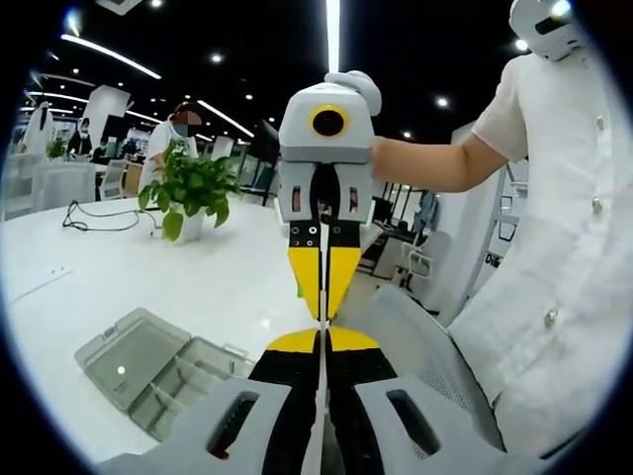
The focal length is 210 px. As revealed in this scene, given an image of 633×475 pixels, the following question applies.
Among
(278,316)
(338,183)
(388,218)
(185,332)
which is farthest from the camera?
(388,218)

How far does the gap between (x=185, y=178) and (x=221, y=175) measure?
0.381 ft

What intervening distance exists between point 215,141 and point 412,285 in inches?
219.91

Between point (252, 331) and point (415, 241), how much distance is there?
2845 mm

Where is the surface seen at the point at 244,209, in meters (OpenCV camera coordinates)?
(-0.565, -0.201, 1.465)

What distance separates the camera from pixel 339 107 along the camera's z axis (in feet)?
0.412

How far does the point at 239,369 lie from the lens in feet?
0.704

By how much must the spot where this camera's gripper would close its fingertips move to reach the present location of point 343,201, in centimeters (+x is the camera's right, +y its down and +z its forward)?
(1.4, -8.5, 4.0)

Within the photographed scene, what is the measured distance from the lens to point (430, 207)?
2.617 metres

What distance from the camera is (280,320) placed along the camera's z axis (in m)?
0.387

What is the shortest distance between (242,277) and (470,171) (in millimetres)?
557

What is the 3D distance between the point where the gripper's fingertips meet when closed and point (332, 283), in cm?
3.2

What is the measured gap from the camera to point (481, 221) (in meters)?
1.657

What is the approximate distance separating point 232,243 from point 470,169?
2.414 feet

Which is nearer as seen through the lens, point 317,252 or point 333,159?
point 317,252

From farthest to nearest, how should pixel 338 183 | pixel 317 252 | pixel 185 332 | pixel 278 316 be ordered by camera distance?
pixel 278 316
pixel 185 332
pixel 338 183
pixel 317 252

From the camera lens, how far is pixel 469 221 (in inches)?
73.04

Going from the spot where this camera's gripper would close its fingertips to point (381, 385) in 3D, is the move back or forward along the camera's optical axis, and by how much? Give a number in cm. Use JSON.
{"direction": "back", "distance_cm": 6.1}

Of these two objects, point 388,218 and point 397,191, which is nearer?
point 388,218

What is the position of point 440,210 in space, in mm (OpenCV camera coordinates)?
(1658, -361, 2537)

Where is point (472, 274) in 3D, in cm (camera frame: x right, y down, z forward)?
(111.2, 28.1, 122.0)

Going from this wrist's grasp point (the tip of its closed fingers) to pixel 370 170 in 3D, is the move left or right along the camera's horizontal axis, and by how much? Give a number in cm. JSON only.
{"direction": "right", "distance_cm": 3.9}

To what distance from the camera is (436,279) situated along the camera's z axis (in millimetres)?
2161

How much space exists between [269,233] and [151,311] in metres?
0.765

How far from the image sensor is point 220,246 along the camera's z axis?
0.649m

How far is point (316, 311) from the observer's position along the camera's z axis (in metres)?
0.121

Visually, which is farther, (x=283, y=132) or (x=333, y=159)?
(x=333, y=159)
